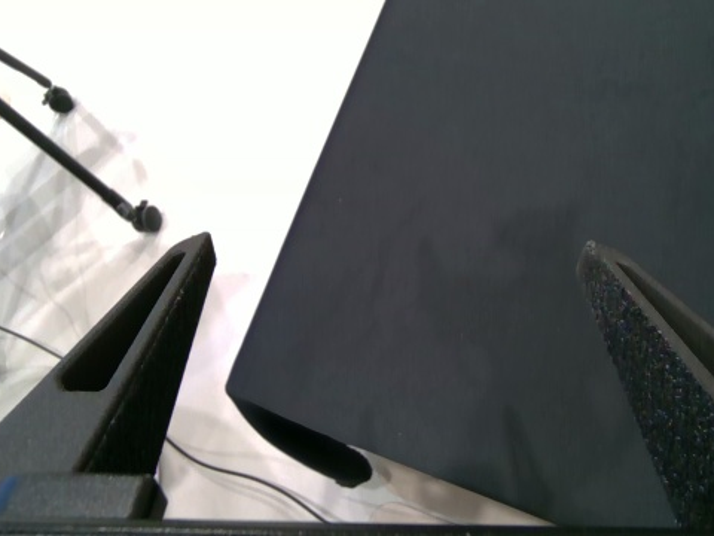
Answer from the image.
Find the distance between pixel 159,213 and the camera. 1362mm
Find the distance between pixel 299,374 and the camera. 379mm
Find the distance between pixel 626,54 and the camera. 402mm
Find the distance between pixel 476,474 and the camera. 326mm
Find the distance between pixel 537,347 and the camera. 343mm
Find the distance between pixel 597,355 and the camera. 332mm
